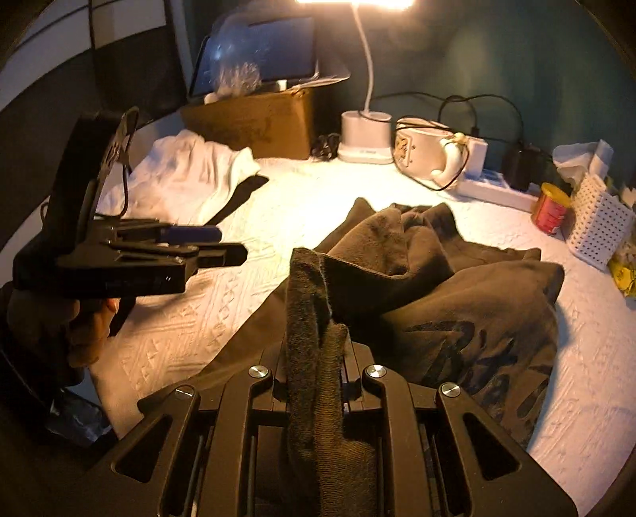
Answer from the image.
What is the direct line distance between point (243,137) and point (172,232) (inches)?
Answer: Just about 11.0 in.
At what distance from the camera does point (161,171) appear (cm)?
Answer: That's 32.3 cm.
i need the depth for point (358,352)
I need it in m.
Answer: 0.091 m from the camera.
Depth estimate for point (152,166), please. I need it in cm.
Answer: Point (152,166) sits about 32.0 cm away.
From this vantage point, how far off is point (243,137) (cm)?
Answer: That's 38.6 cm.
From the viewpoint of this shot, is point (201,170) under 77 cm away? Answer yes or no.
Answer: yes
